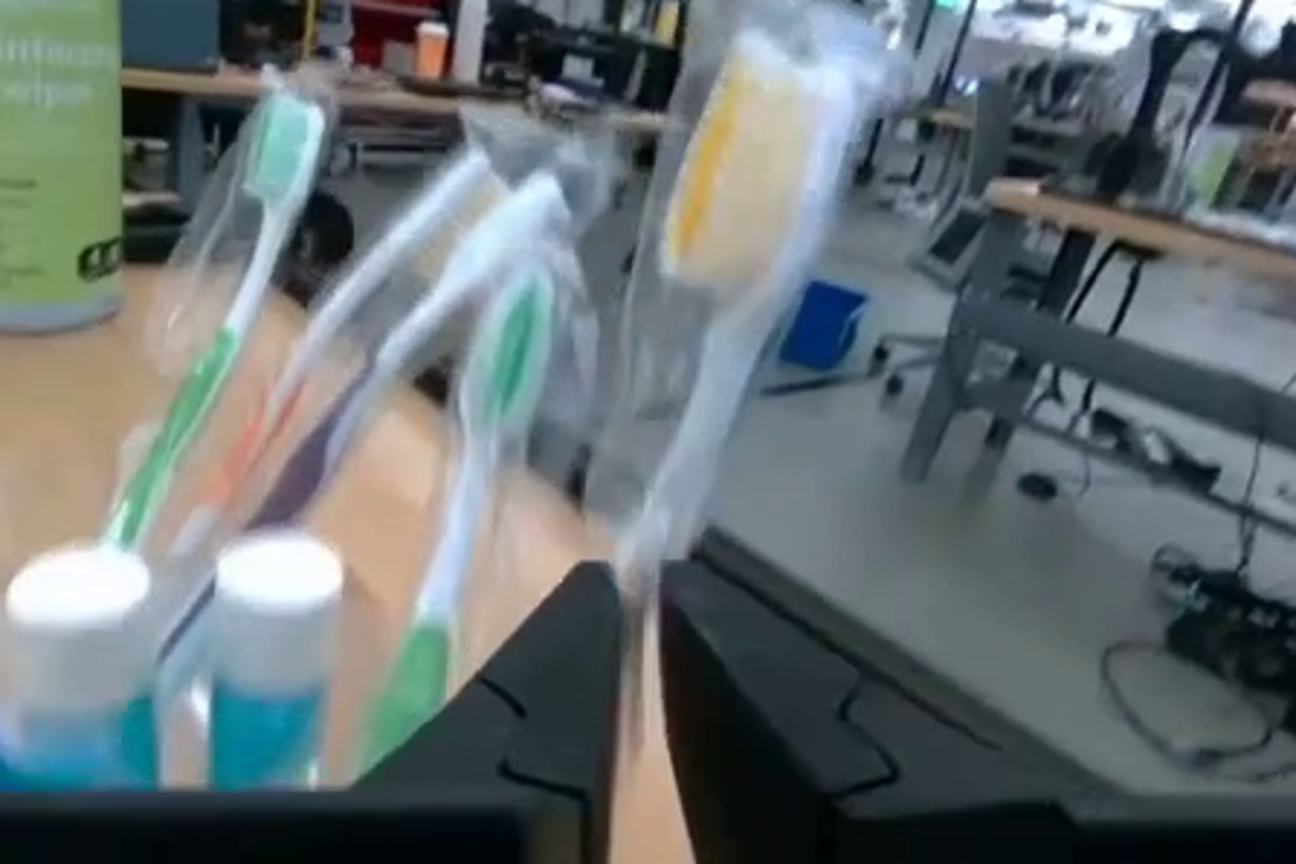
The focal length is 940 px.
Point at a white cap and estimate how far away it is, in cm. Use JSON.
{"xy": [279, 566], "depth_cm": 16.8}
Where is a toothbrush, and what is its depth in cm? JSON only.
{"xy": [291, 123], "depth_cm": 24.4}
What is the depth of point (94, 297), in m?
0.490
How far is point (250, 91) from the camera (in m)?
1.997
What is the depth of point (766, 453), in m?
2.604
